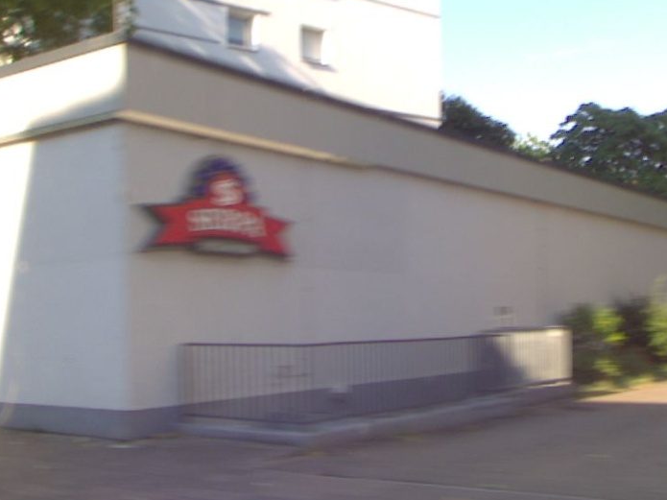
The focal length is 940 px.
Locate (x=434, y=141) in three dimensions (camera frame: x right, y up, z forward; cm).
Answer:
(171, 175, 1619)

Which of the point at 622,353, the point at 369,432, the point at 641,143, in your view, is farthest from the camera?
the point at 641,143

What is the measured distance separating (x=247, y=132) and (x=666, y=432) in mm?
6587

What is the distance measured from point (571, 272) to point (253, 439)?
12.4 metres

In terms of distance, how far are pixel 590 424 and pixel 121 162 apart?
23.3 feet

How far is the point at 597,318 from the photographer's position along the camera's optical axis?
770 inches

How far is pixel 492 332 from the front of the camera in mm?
14748

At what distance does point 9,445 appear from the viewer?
10.7 m

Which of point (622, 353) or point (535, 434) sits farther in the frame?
point (622, 353)

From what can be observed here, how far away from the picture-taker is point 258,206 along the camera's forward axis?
1261 cm

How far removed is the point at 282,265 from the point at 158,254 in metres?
2.29

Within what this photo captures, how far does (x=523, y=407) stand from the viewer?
15.4 m

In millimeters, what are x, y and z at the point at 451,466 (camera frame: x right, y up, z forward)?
(1149, -2034, 9048)

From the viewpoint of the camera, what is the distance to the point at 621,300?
2328cm

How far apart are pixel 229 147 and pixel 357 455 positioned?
172 inches

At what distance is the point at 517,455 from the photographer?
9.89 metres

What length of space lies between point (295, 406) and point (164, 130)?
409 centimetres

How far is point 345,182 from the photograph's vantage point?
14294 millimetres

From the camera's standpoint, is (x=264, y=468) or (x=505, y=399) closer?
(x=264, y=468)

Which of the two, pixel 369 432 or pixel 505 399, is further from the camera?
pixel 505 399

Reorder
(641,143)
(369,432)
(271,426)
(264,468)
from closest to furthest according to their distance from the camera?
(264,468), (369,432), (271,426), (641,143)

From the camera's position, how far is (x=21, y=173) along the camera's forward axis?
473 inches

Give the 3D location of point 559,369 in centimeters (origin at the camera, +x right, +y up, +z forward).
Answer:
(408, -206, 1690)
